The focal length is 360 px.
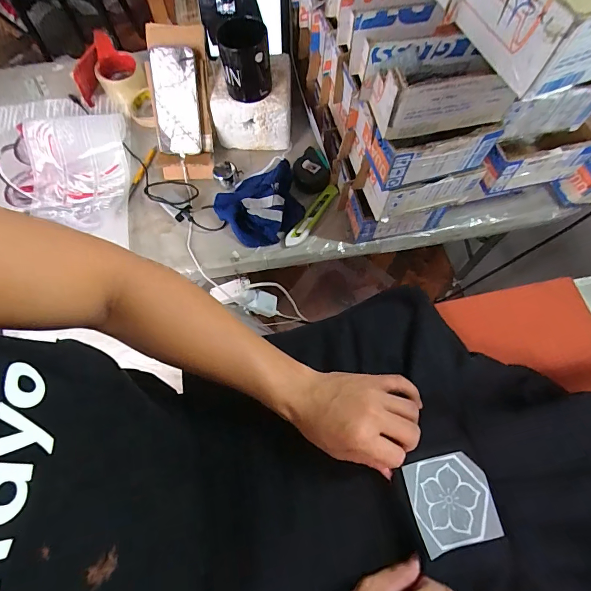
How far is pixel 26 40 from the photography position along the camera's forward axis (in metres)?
2.006

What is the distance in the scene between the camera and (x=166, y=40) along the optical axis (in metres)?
0.663

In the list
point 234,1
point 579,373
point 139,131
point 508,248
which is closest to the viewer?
point 579,373

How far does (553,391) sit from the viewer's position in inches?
15.54

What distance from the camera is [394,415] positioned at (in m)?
0.350

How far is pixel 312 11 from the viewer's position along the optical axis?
0.587 m

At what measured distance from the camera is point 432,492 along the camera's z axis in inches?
14.51

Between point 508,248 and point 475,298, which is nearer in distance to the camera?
point 475,298

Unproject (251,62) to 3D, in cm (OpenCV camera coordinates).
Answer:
(-7.2, -38.3, 59.9)

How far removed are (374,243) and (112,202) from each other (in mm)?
515

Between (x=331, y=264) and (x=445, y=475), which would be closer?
(x=445, y=475)

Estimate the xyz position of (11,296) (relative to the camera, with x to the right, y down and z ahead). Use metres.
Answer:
(-0.177, 0.001, 0.227)

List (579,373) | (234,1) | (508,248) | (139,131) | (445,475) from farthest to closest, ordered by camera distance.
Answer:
(508,248), (139,131), (234,1), (579,373), (445,475)

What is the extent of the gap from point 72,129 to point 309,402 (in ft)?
2.434

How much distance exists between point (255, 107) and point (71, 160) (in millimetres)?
394

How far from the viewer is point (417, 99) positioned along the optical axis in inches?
15.30

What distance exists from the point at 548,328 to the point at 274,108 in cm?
55.9

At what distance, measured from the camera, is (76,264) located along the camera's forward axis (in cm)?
27.0

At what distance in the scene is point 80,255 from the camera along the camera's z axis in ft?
0.907

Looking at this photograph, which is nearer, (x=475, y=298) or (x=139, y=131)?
(x=475, y=298)

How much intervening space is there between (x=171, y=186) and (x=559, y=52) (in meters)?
0.640

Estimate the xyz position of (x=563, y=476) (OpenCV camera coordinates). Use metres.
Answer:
(0.271, 0.183, 0.368)

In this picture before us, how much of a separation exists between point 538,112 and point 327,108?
347 millimetres
